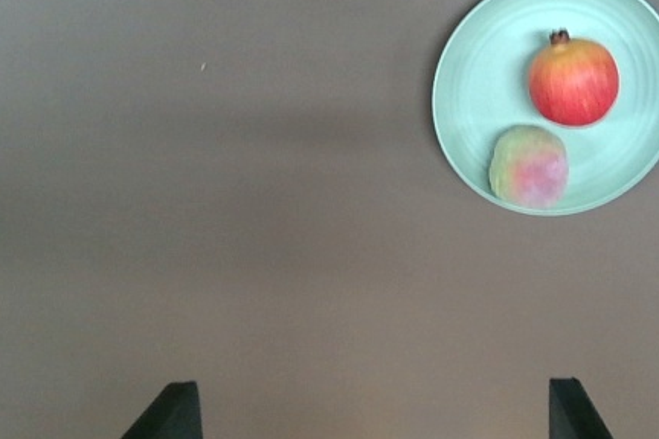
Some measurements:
Lining up with the green plate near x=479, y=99 — what's the left/right and up/down move for the gripper? [centimeters] Round it. Return JSON. Positive means right and down.
Answer: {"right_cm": 8, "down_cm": -8}
what's the forward distance to the green plate from the fingertips along the gripper's axis
[centimeters] Round it. Return JSON.
Answer: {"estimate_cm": 40}
